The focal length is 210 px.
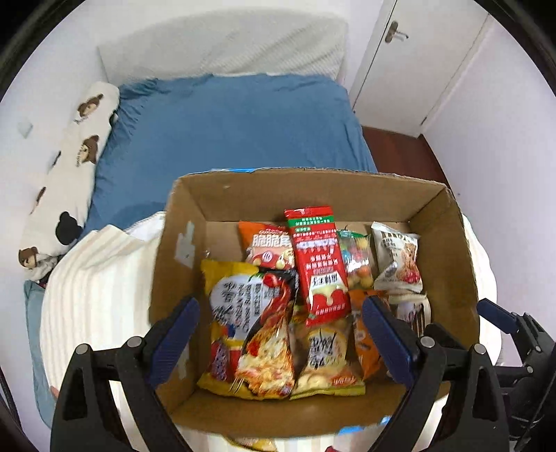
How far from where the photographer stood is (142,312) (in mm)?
213

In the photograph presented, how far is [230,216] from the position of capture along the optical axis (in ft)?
0.874

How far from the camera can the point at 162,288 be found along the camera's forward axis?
167 mm

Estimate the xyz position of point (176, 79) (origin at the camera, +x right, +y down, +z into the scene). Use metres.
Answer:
(-0.605, -0.907, 0.860)

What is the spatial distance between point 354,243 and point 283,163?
1.860 ft

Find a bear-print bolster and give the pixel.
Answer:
(70, 167)

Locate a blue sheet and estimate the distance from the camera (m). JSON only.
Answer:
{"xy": [236, 125], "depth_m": 0.793}

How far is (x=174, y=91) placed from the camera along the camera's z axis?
2.747 ft

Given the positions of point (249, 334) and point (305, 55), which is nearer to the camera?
point (249, 334)

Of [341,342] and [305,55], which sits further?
[305,55]

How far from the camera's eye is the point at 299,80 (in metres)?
0.929

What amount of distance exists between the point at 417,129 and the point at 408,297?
2000mm

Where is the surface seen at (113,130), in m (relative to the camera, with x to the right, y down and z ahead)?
(-0.822, -0.529, 0.699)

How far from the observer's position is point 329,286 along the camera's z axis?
0.724 feet

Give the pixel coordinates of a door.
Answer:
[410, 59]

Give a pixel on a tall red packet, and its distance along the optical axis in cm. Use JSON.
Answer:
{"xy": [318, 264], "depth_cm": 22.5}

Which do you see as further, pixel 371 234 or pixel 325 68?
pixel 325 68

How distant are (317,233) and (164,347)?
19.3cm

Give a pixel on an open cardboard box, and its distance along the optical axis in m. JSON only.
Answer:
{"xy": [348, 188], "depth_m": 0.219}

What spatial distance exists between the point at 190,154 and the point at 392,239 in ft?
2.486

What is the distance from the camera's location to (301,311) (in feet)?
0.746

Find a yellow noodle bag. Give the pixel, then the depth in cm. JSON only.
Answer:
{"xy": [240, 313], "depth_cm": 20.1}

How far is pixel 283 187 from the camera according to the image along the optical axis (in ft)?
0.711
